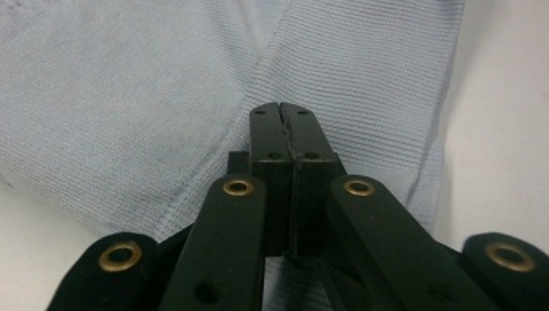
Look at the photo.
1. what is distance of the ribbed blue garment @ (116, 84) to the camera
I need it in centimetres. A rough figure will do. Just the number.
12
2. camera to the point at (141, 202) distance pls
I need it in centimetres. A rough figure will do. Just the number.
10
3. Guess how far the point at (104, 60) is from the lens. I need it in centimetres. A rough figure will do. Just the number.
12
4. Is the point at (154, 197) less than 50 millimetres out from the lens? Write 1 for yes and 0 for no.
0
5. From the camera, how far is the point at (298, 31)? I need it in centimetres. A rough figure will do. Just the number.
12
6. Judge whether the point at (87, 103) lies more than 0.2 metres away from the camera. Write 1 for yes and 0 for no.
0
